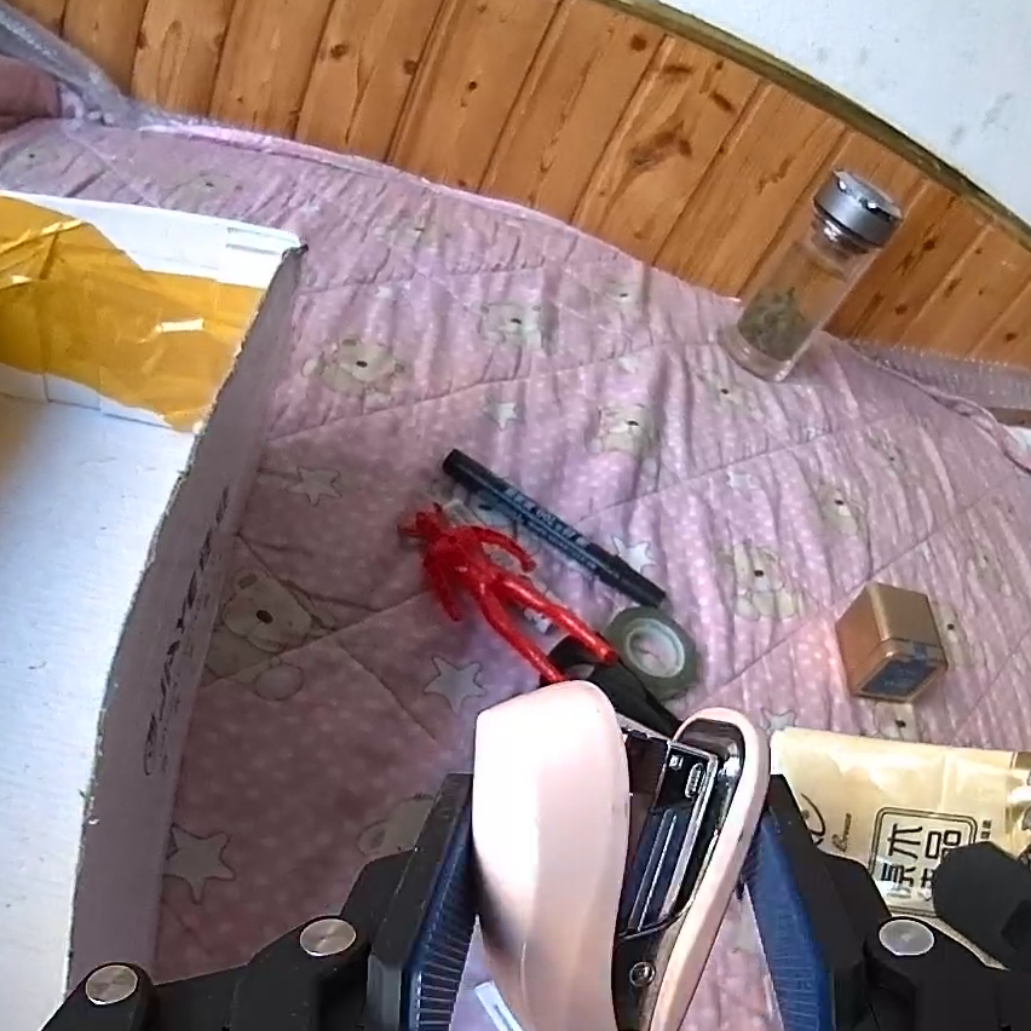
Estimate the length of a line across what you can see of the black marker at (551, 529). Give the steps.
Actual size: about 13.6 cm
Edges: (445, 457), (661, 604)
Apparent size = sqrt((661 - 445)^2 + (604 - 457)^2) = 261 px
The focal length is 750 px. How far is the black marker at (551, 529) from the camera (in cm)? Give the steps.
Depth = focal length * actual size / apparent size = 750 * 13.6 / 261 = 39.1 cm
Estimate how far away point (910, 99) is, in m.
0.528
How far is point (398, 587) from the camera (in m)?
0.331
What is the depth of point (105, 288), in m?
0.252
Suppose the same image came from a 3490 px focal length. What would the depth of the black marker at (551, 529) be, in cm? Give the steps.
Depth = focal length * actual size / apparent size = 3490 * 13.6 / 261 = 181.9 cm
